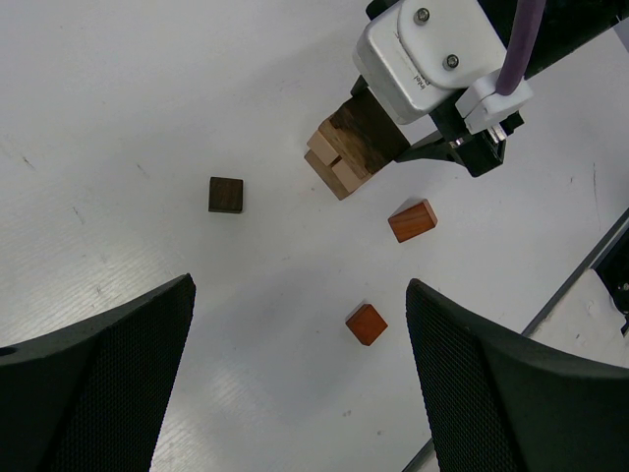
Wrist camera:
If this photo were printed and then turned round through a half circle, which side would the wedge be on, right or left?

left

If this photo were flipped horizontally, left to right, would the small cube at (224, 195) be on the left or right side of the wedge?

right

If you walked around to the far side and faced the camera, would the small cube at (224, 195) be on your right or left relative to the red cube at (366, 323)?

right

Scanning the image from left to right, would you reach the red cube at (366, 323) before or after the gripper?

after

